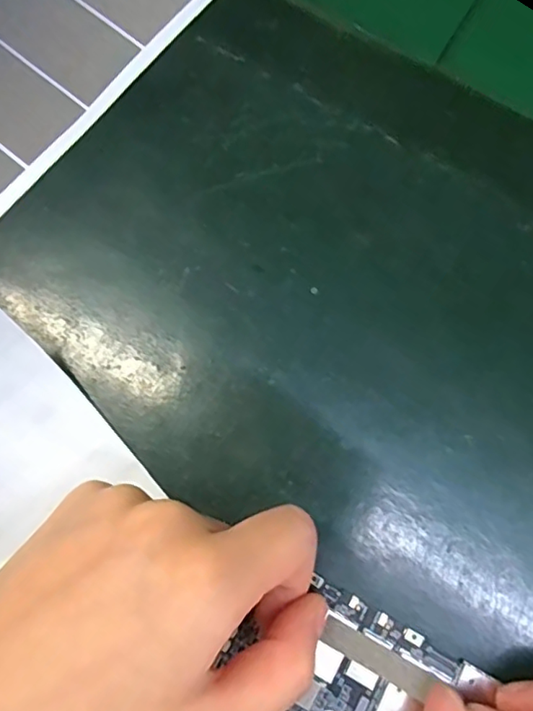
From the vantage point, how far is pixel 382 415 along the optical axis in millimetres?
214

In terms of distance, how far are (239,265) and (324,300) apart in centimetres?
3.7

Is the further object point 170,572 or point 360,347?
point 360,347

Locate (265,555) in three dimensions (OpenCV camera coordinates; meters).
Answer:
(0.000, 0.056, 0.160)

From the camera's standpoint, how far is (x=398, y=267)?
8.88 inches

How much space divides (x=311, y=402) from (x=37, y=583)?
0.109 metres

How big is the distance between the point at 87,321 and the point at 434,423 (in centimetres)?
14.0

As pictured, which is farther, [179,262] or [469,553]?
[179,262]

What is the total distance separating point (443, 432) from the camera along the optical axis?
0.213 metres

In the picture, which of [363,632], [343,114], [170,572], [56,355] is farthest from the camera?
[343,114]

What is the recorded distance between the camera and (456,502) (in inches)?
8.21

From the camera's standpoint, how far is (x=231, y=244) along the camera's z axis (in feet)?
0.754

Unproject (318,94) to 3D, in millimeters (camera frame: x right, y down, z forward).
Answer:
(23, -114, 244)

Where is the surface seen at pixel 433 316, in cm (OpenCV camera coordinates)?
(6.6, -1.5, 22.2)

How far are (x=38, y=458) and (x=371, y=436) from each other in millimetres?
123

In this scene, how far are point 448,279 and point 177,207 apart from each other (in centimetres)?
11.5

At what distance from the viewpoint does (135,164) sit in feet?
0.784

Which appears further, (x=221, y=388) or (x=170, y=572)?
(x=221, y=388)

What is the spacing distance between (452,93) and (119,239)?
0.515 ft

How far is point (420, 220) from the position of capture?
9.03 inches

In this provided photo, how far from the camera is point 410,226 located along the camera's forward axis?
0.229 meters

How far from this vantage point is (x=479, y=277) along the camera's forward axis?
225mm

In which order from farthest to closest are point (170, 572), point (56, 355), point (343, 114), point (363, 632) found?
point (343, 114)
point (56, 355)
point (363, 632)
point (170, 572)
